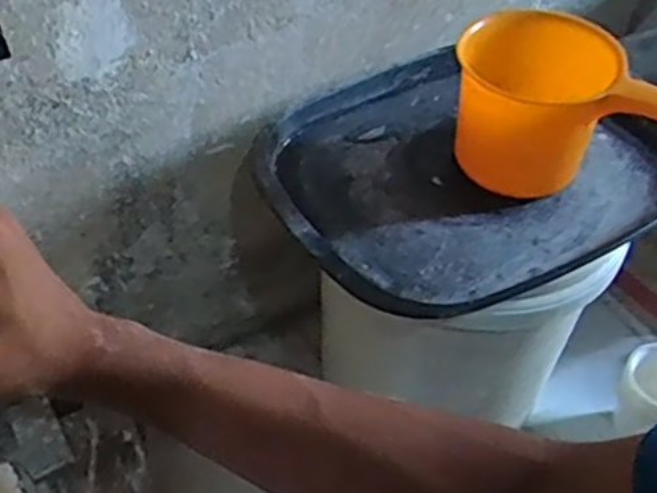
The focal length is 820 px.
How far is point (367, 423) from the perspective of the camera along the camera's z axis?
0.407 m

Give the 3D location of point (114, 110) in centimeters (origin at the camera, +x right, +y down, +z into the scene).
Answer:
(-19.0, -12.1, 72.4)

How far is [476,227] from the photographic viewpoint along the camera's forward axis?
727 mm

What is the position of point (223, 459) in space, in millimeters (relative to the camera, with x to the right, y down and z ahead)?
(-52, 106, 407)

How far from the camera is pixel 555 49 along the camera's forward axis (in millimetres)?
747

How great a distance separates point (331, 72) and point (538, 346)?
0.339 metres

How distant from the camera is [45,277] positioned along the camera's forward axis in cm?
37.2

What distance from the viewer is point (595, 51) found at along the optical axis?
2.484ft

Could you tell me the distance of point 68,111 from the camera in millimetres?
699

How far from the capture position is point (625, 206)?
0.771 m

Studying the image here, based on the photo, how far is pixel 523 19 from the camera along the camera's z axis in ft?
2.353

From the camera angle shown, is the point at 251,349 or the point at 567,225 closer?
the point at 567,225

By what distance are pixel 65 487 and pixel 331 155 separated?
43.8 centimetres

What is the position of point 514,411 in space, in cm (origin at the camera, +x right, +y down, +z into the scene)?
(19.9, 17.6, 87.7)

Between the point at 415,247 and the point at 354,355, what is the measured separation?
172 millimetres

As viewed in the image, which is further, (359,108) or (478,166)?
(359,108)

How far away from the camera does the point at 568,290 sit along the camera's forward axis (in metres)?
0.717

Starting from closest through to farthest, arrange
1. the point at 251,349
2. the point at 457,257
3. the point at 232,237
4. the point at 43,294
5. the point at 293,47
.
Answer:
the point at 43,294, the point at 457,257, the point at 293,47, the point at 232,237, the point at 251,349

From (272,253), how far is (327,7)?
1.035 feet

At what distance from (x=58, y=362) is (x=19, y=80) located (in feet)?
1.211

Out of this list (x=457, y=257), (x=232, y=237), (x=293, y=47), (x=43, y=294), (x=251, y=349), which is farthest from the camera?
(x=251, y=349)

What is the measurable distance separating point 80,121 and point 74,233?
0.133 m
